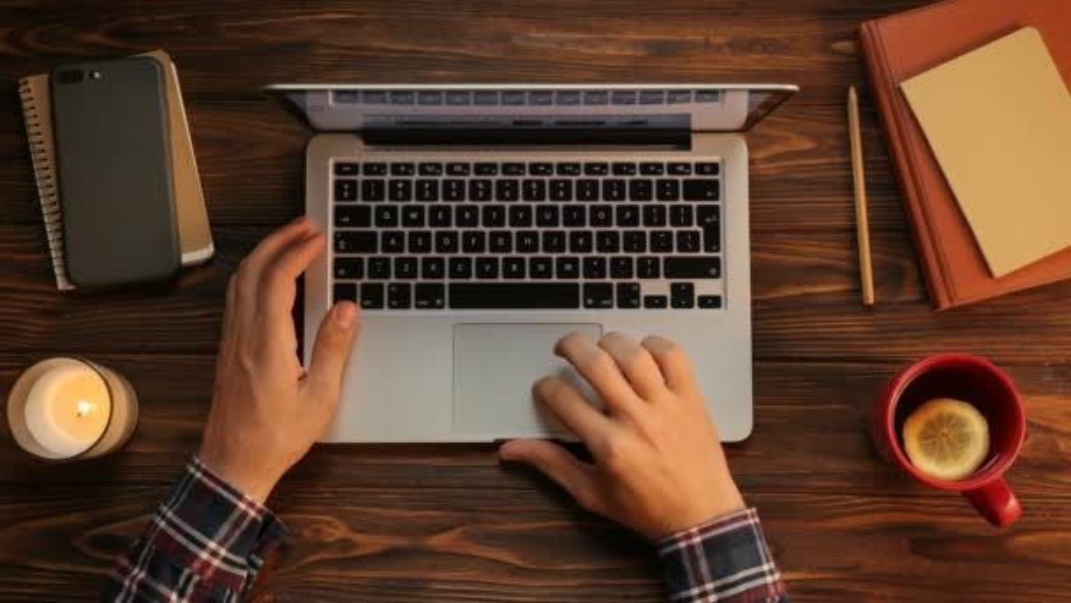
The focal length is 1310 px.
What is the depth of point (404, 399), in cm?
92.9
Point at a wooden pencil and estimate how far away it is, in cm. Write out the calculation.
Location: (860, 196)
Endpoints: (851, 87), (869, 304)
Size in pixels = sqrt((869 - 851)^2 + (304 - 87)^2) = 218 px
Real size ≈ 15.9 cm
Distance from the camera = focal length * real size / size in pixels = 1310 * 15.9 / 218 = 95.5 cm
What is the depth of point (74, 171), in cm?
94.9
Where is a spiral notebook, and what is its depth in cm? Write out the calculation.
Location: (178, 164)
Endpoints: (27, 134), (206, 212)
Size in pixels = sqrt((206 - 27)^2 + (212 - 134)^2) = 195 px
Real size ≈ 14.4 cm
Distance from the camera = focal length * real size / size in pixels = 1310 * 14.4 / 195 = 96.7 cm
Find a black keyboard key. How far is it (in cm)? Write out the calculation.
Location: (515, 295)
Endpoints: (450, 295), (578, 297)
Size in pixels = sqrt((578 - 450)^2 + (297 - 295)^2) = 128 px
Real size ≈ 9.1 cm
Distance from the camera = focal length * real size / size in pixels = 1310 * 9.1 / 128 = 93.1 cm
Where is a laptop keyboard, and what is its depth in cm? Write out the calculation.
Location: (529, 235)
Endpoints: (335, 235), (719, 235)
Size in pixels = 719 - 335 = 384 px
Real size ≈ 27.4 cm
Distance from the camera = focal length * real size / size in pixels = 1310 * 27.4 / 384 = 93.5 cm
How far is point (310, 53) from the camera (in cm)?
98.5
